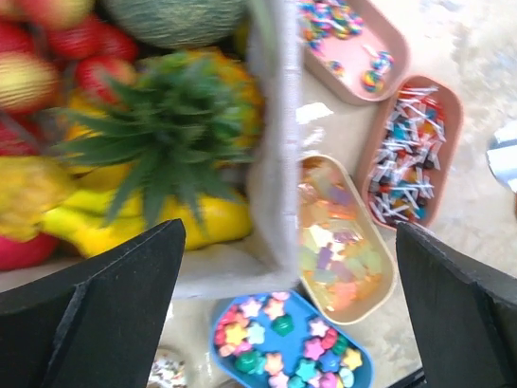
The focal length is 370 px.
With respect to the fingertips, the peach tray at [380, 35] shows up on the right side of the frame.
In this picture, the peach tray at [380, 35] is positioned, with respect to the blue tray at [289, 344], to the right.
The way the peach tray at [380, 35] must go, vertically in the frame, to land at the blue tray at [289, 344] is down.
